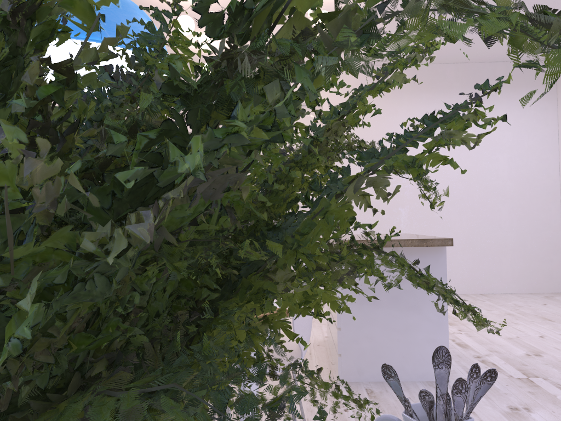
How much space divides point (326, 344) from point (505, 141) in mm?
3941

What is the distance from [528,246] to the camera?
610cm

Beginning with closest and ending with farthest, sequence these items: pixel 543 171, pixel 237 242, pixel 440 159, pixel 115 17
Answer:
pixel 440 159 < pixel 237 242 < pixel 115 17 < pixel 543 171

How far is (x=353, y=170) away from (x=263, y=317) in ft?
19.9

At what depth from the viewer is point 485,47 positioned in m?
5.66

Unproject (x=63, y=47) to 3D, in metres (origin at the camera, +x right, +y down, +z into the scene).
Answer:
(-0.73, -0.55, 1.64)

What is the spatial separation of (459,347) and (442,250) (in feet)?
3.66

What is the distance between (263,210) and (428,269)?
0.08 m

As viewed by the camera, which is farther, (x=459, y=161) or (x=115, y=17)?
(x=459, y=161)

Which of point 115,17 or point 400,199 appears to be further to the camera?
point 400,199

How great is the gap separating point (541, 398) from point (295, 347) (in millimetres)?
1481

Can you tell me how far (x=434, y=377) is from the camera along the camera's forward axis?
9.37ft

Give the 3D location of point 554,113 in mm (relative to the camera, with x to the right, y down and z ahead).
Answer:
(3458, -1220, 6128)

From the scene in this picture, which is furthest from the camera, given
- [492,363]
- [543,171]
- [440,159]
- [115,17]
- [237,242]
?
[543,171]

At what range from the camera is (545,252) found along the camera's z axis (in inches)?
240

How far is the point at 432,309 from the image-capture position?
113 inches

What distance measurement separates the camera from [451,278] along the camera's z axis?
612 centimetres

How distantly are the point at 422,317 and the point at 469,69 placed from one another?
4389 millimetres

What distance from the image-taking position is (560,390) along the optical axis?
105 inches

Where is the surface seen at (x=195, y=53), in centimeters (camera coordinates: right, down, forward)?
(-5, -8, 26)

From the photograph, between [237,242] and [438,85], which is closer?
[237,242]

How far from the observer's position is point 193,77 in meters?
0.25

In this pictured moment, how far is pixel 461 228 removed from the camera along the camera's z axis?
6129 millimetres
